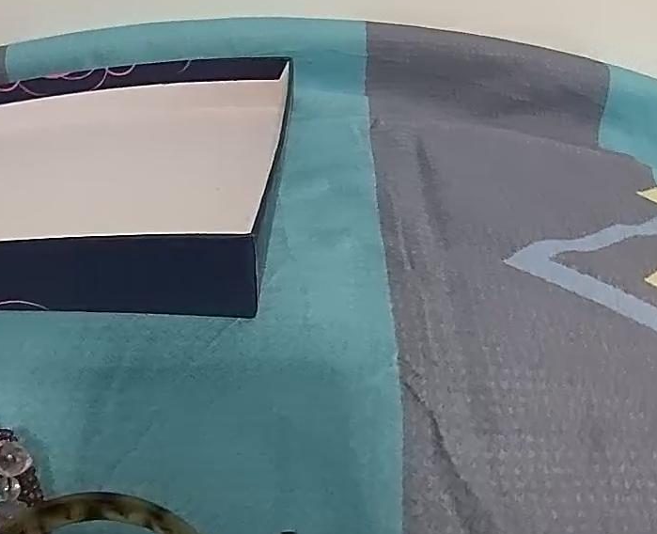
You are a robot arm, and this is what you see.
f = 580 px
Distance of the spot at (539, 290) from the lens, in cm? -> Roughly 20.4 centimeters
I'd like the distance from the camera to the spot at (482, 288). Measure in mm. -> Roughly 203 millimeters
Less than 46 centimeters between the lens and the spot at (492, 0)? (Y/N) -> Y
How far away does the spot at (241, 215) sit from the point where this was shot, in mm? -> Roughly 233 millimeters
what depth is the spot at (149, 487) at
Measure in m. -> Roughly 0.130 meters
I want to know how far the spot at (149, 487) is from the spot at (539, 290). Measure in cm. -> Roughly 15.1 centimeters
